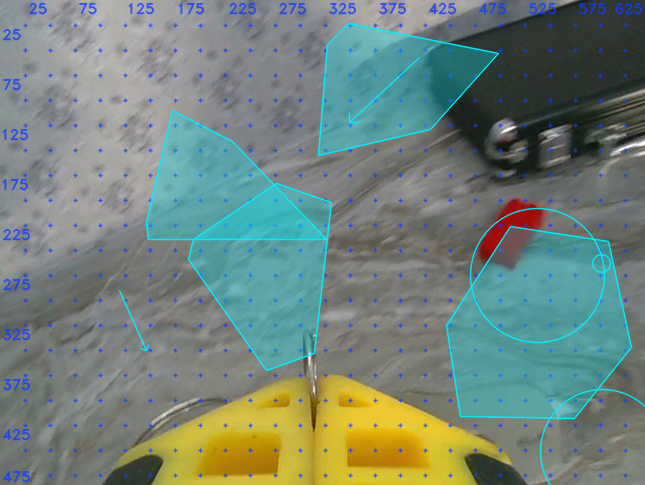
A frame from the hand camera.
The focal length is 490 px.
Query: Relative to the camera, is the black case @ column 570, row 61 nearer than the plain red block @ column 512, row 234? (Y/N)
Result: N
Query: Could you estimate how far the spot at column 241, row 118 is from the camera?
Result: 59.5cm
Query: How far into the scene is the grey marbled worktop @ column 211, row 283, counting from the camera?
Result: 49.6cm
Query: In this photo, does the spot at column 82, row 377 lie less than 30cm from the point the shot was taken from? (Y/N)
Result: N
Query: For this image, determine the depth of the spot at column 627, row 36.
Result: 49.7cm
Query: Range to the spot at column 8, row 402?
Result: 45.4cm
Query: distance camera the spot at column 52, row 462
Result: 40.0cm
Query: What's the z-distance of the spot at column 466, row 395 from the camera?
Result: 36.0cm
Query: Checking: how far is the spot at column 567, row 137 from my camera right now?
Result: 45.4cm
